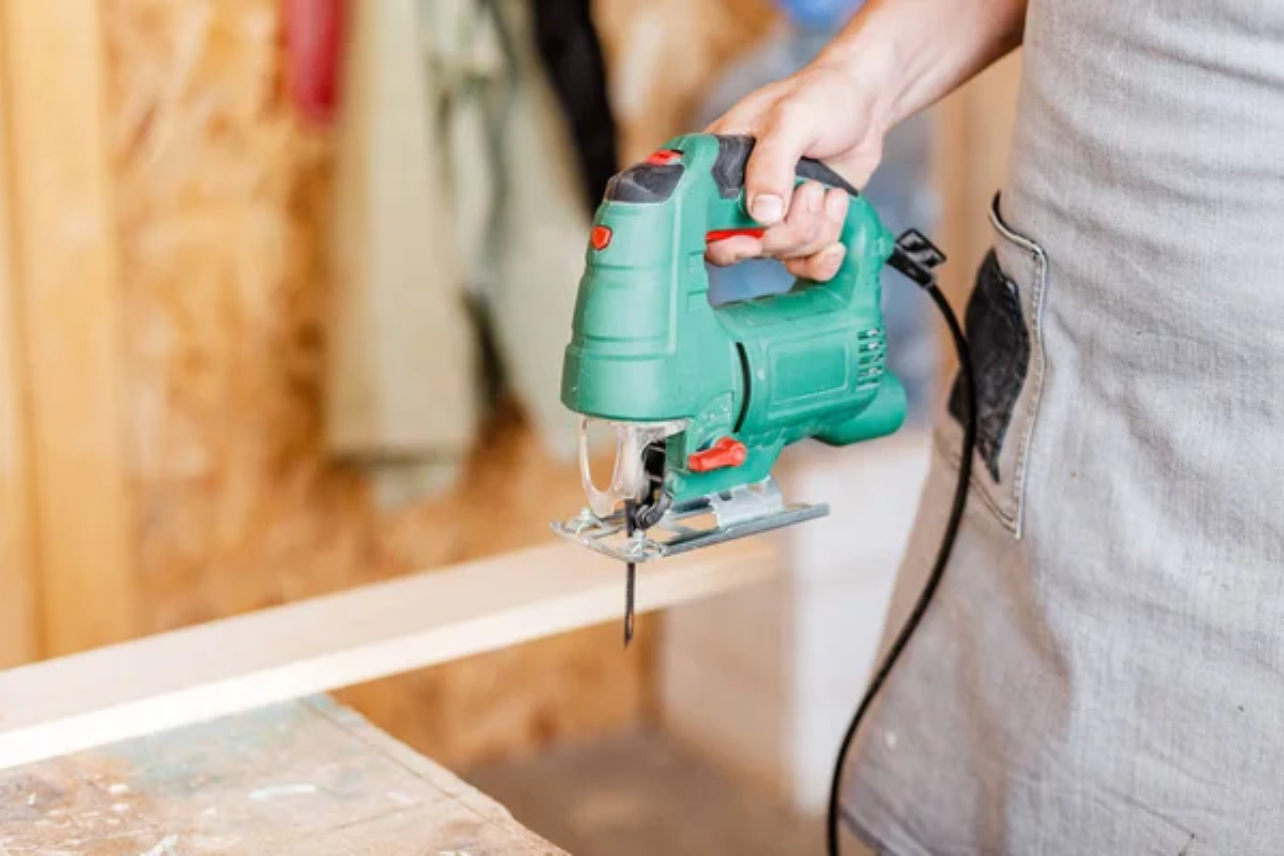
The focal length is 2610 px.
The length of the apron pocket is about 17cm.
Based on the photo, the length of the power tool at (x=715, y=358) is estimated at 26cm.
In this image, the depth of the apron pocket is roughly 137cm.
